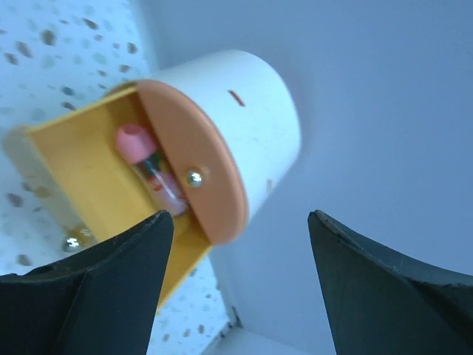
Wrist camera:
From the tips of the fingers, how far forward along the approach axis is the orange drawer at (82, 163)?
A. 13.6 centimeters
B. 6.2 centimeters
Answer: A
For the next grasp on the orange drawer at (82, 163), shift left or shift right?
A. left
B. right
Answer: A
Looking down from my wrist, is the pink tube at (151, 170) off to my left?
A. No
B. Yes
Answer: B
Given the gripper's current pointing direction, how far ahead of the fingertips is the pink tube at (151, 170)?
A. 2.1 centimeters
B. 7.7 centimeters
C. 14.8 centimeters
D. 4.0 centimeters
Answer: C
